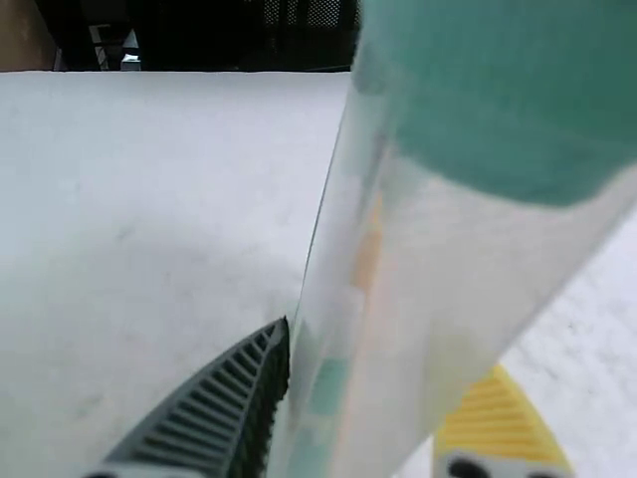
depth of the surface at (13, 309)
(in cm) Just the number.

24.6

What's the z-distance of the surface at (574, 405) from the camera? (in cm) Just the number.

24.7

Tell me how far into the scene the surface at (18, 436) sits, measured from the camera. (in cm) Just the number.

20.4

Depth comparison between the surface at (25, 338) and the surface at (146, 225): which is farther?

surface at (146, 225)

what is distance between the surface at (323, 137) and the surface at (13, 309)
(in cm) Just the number.

25.1

Estimate the true distance between the surface at (81, 86) and the surface at (146, 225). (in cm) Just the number.

17.7

Compute the depth of the surface at (323, 137) in camera coordinates. (in cm) Just the number.

38.1

depth from camera for the surface at (81, 86)
(in cm) Just the number.

38.6

